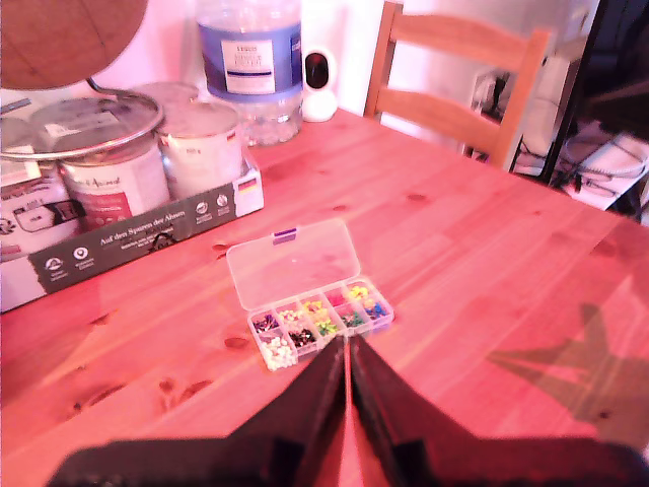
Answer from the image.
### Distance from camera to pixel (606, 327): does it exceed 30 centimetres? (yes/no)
Yes.

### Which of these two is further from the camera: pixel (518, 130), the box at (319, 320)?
I'd go with pixel (518, 130).

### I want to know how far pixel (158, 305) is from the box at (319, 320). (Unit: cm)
About 16.3 centimetres.

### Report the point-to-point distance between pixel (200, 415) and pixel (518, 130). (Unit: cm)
Around 65.5 centimetres, point to point.

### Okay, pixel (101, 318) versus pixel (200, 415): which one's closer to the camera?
I'd say pixel (200, 415).

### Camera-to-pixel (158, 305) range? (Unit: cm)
Its depth is about 45.4 centimetres.

